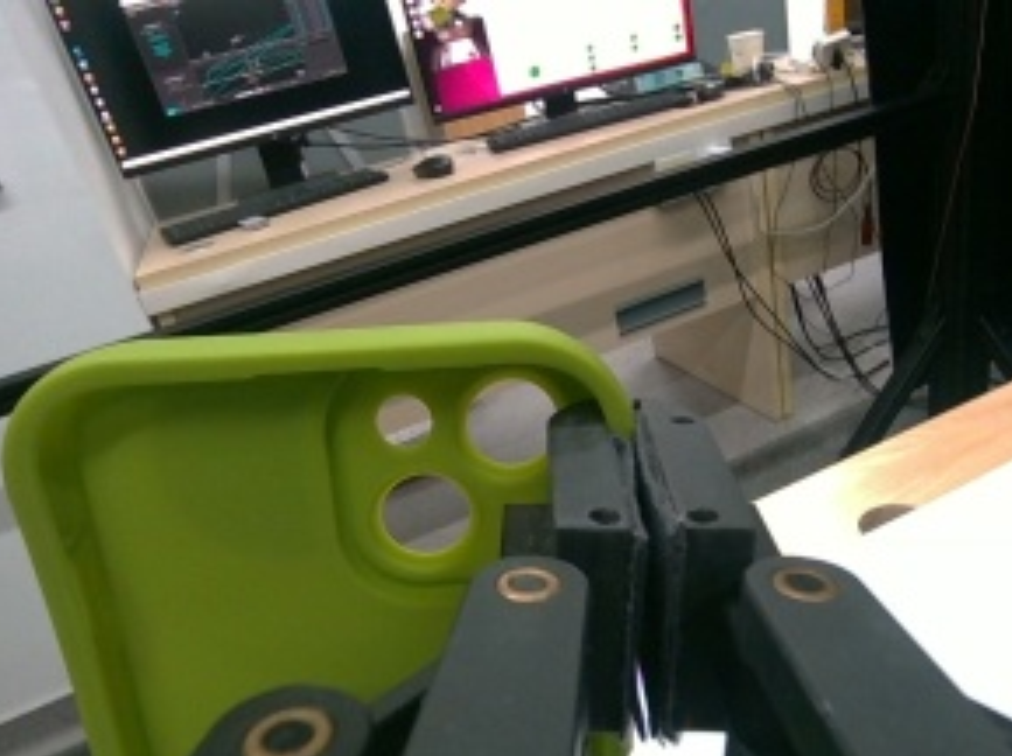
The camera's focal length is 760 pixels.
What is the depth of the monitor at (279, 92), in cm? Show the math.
Real size ~ 62.2 cm
Edge pixels: (85, 92), (411, 92)
Apparent size = 411 - 85 = 326 px
Depth = focal length * real size / apparent size = 760 * 62.2 / 326 = 145.0 cm
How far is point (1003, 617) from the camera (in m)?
0.40
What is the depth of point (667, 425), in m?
0.11
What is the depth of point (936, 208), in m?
1.40
